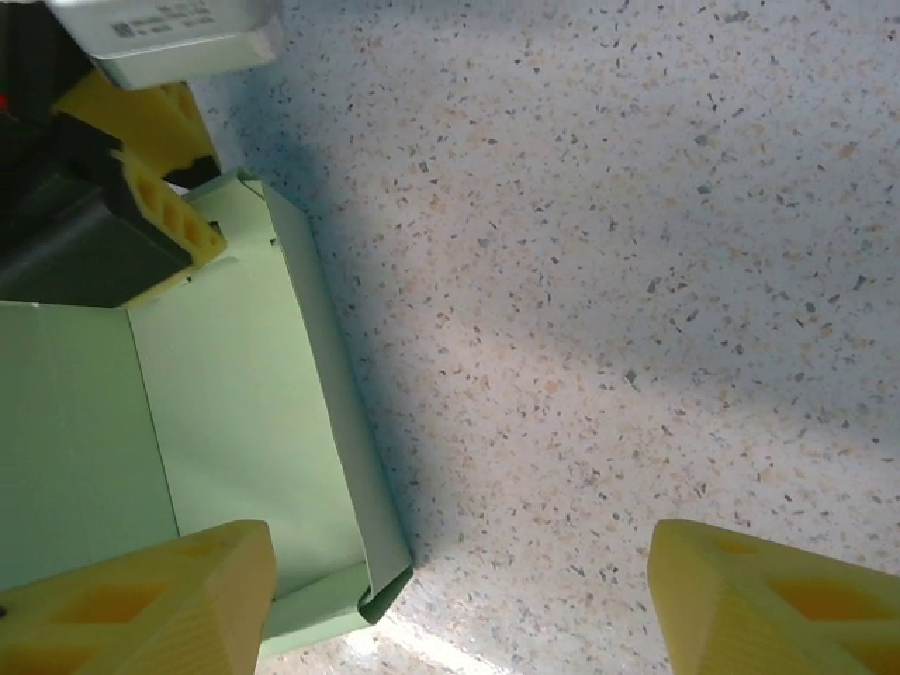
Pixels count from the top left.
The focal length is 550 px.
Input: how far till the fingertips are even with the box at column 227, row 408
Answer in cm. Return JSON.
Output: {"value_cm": 12.4}
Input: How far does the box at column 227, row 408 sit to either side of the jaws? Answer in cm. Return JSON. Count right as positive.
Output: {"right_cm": -9.5}
